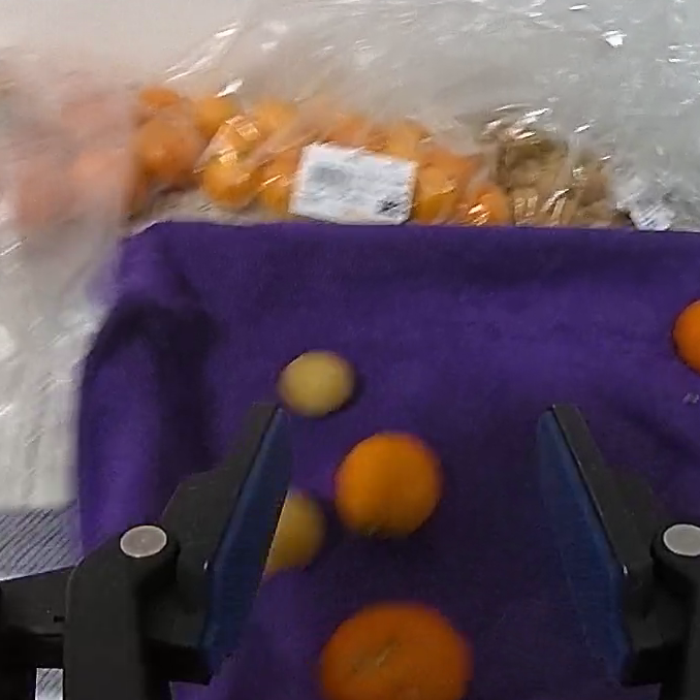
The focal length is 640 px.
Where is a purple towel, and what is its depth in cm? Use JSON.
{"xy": [462, 330], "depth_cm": 28.6}
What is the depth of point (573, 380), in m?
0.28
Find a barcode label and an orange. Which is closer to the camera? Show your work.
Barcode label: pixel (341, 186), depth ≈ 31.5 cm
Orange: pixel (399, 666), depth ≈ 14.1 cm
Comparison: 14.1 < 31.5
Closer: orange
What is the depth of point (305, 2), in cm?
30.7
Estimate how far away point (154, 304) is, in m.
0.20
